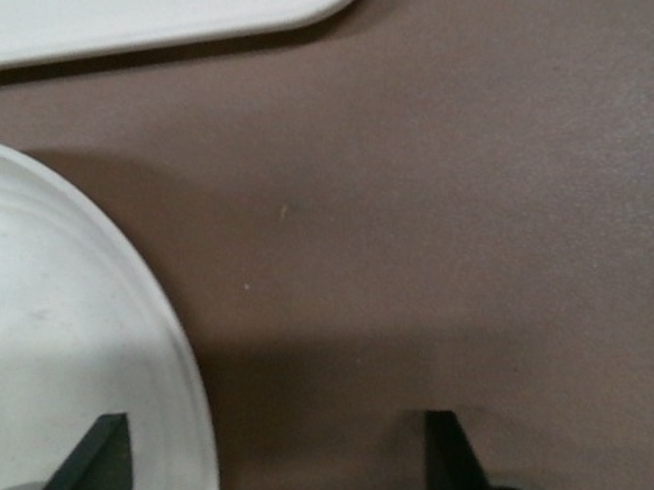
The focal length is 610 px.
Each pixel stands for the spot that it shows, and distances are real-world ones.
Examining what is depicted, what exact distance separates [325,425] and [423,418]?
0.027m

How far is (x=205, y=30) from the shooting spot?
173mm

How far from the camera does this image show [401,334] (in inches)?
6.43

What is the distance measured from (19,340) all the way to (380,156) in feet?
0.405

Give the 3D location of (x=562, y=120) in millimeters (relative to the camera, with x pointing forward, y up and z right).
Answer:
(155, 32, 61)

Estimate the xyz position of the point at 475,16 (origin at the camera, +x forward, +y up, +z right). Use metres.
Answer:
(0.161, 0.062, 0.040)

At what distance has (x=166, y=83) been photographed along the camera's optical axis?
18.3cm

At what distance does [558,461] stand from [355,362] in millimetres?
56

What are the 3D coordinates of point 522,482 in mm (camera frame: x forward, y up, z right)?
(155, -60, 49)

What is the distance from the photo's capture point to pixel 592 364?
15.2 centimetres

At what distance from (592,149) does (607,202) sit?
0.014m

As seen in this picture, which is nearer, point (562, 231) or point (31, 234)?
point (562, 231)

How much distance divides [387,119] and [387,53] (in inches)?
0.74

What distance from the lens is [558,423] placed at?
0.153 m

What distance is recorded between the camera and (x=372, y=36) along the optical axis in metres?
0.168

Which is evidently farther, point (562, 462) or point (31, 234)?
point (31, 234)

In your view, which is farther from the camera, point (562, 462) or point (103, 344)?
point (103, 344)

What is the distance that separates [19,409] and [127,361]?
43mm

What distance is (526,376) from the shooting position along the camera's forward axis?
156mm

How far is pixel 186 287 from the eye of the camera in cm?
17.9

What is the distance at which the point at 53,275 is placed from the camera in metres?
0.180
